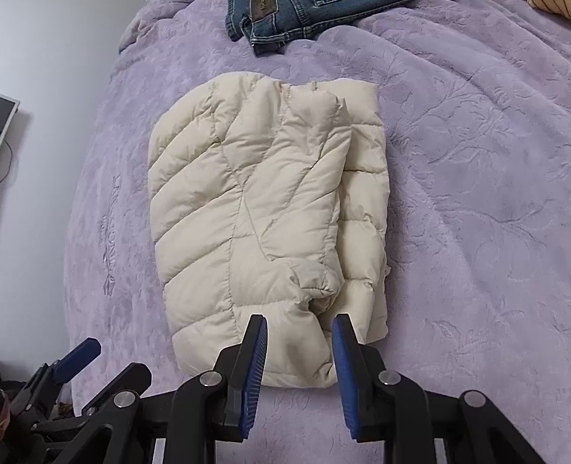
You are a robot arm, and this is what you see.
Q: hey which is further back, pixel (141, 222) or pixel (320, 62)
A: pixel (141, 222)
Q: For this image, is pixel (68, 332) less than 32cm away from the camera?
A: nope
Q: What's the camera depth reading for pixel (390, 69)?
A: 28.1cm
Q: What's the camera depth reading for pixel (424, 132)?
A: 25.3cm
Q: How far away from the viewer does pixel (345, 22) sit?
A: 33.8cm
